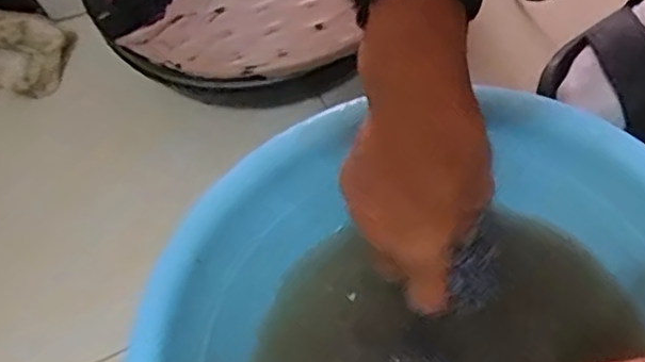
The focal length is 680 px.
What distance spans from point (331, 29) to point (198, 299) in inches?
8.52

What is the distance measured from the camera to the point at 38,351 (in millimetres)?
524

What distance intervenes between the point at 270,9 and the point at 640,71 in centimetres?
28.8

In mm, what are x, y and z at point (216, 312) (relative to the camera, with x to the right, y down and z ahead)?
(-60, 78, 408)

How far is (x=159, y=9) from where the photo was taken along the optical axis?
20.48 inches

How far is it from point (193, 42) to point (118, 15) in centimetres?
5.8

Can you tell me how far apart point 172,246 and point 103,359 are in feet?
0.552

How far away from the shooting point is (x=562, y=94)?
0.523m

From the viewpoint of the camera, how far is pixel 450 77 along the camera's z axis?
1.078 ft

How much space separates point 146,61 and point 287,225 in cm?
17.7

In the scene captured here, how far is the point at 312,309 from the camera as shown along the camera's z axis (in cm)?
45.0

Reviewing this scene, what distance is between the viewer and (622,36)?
1.690 feet

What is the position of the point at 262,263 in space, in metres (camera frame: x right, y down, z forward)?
(-0.035, 0.053, 0.436)

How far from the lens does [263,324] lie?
0.438 metres

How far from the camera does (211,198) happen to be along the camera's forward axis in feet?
1.323

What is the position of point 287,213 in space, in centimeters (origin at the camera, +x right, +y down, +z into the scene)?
(-2.0, 2.1, 43.8)

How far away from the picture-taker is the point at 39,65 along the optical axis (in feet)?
2.018

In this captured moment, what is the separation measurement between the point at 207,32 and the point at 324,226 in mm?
165
